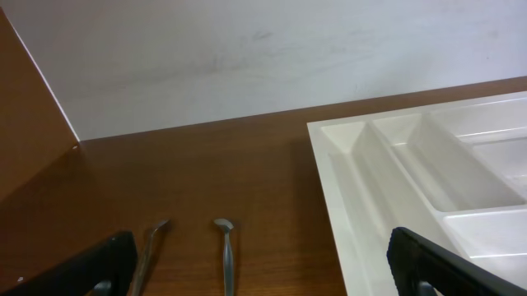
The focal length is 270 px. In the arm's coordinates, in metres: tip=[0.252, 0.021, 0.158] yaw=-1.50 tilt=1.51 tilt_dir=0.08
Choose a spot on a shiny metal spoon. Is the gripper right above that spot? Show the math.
Shiny metal spoon: at (224, 223)
Spot straight below the gripper: below the picture
Gap right in the picture ≈ -0.077 m
Gap up in the picture ≈ 0.177 m
Picture right, in the arm's axes = (cos(yaw), sin(yaw)) = (cos(-1.50), sin(-1.50)) = (0.071, -0.997)
Picture up, in the arm's axes = (-sin(yaw), cos(yaw)) = (0.997, 0.071)
Move = gap right × picture right + gap up × picture up = -0.077 × (0.071, -0.997) + 0.177 × (0.997, 0.071) = (0.171, 0.089) m
Goal = tip + move = (0.252, 0.021) + (0.171, 0.089) = (0.423, 0.110) m
Length of the move = √(0.171² + 0.089²) = 0.193 m
Lined up (within 0.02 m)? 0.193 ≥ 0.02, so no
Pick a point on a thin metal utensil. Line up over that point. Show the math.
Thin metal utensil: at (146, 252)
Spot straight below the gripper: below the picture
Gap right in the picture ≈ -0.169 m
Gap up in the picture ≈ 0.148 m
Picture right, in the arm's axes = (cos(yaw), sin(yaw)) = (cos(-1.50), sin(-1.50)) = (0.071, -0.997)
Picture up, in the arm's axes = (-sin(yaw), cos(yaw)) = (0.997, 0.071)
Move = gap right × picture right + gap up × picture up = -0.169 × (0.071, -0.997) + 0.148 × (0.997, 0.071) = (0.136, 0.179) m
Goal = tip + move = (0.252, 0.021) + (0.136, 0.179) = (0.388, 0.200) m
Length of the move = √(0.136² + 0.179²) = 0.225 m
Lined up before the move (within 0.02 m)? 0.225 ≥ 0.02, so no
